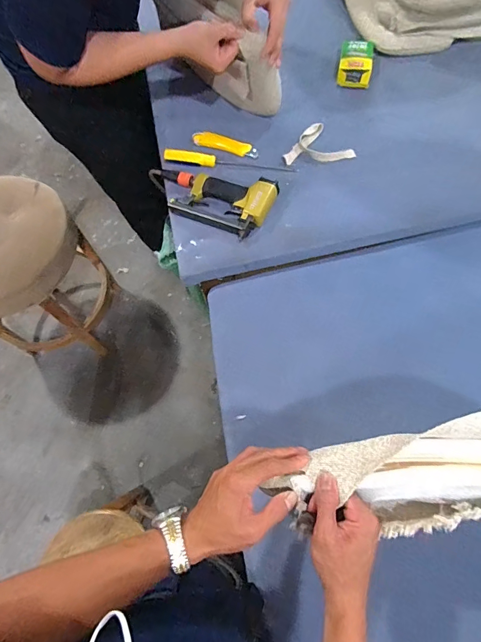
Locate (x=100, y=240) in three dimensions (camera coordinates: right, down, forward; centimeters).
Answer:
(-66.9, -38.5, 180.0)

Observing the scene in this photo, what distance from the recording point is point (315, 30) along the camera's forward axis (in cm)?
97.9

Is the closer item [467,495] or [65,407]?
[467,495]

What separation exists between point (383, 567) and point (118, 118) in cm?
115.3

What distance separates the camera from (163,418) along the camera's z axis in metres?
1.42

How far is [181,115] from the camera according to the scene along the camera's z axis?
0.95 meters

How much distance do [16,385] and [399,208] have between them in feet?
5.04

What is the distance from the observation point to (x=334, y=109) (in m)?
0.89

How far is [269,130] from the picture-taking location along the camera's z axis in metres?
0.87

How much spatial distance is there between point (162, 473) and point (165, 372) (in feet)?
1.23

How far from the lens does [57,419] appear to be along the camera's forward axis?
4.774ft

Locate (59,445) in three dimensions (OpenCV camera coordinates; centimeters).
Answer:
(-68.4, 47.1, 142.1)

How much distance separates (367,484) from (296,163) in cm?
66.0

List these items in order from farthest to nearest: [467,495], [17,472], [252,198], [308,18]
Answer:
[17,472], [308,18], [252,198], [467,495]

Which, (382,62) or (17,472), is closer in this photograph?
(382,62)

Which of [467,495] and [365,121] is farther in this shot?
[365,121]

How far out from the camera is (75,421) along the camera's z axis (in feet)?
4.75

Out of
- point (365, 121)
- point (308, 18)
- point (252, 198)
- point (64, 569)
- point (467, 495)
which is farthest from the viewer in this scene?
point (308, 18)

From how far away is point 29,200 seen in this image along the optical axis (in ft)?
3.65

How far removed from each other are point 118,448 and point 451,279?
122.3 centimetres

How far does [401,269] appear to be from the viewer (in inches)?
29.22

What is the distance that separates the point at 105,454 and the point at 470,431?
4.239ft

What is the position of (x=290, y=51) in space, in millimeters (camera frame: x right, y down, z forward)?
(127, -680, 948)
